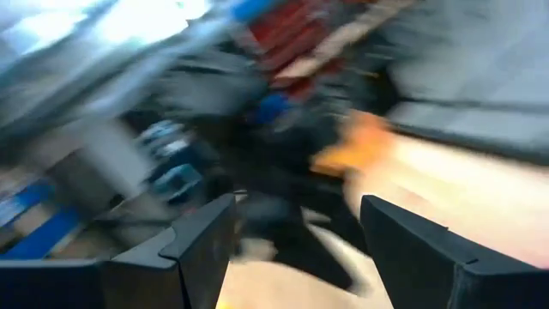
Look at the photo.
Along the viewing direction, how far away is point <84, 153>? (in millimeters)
About 4145mm from the camera.

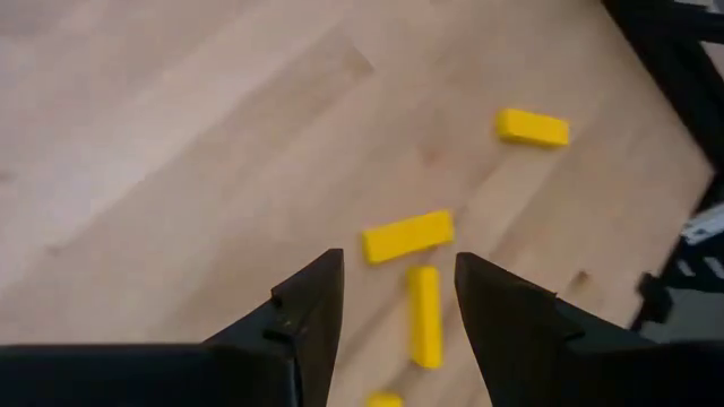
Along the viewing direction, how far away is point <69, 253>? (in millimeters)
About 223mm from the camera.

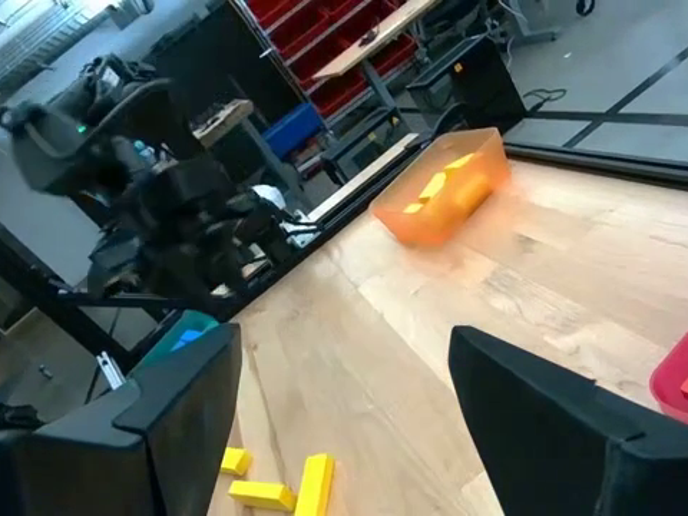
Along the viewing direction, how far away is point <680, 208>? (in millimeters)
About 459mm from the camera.

